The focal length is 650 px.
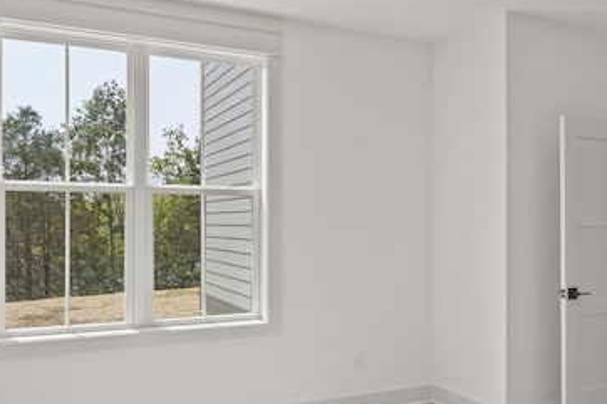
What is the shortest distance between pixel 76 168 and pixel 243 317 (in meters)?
1.37

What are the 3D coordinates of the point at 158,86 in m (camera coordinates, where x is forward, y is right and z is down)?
(4.13, -0.88, -0.71)

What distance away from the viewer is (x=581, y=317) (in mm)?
3858

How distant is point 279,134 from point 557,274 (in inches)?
81.2

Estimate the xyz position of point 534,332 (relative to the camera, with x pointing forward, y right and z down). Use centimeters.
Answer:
(406, 149, 85)

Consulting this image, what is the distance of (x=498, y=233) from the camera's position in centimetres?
404

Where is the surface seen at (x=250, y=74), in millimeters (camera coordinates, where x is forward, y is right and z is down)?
(4372, -337, -836)

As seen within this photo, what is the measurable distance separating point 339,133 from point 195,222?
1.15 meters

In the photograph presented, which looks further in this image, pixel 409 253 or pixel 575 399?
pixel 409 253

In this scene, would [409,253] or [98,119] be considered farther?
[409,253]

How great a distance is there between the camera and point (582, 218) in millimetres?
3878

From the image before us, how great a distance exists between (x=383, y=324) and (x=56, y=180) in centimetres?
232

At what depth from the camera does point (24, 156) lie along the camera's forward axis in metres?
3.82

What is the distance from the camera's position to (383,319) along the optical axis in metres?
4.59

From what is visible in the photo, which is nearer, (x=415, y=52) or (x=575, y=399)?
(x=575, y=399)

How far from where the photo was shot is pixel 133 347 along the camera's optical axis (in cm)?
391

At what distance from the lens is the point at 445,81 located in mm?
4642

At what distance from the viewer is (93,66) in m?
3.98

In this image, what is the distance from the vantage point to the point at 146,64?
4.09 meters

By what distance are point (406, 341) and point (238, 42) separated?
236 centimetres

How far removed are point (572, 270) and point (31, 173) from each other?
321 centimetres
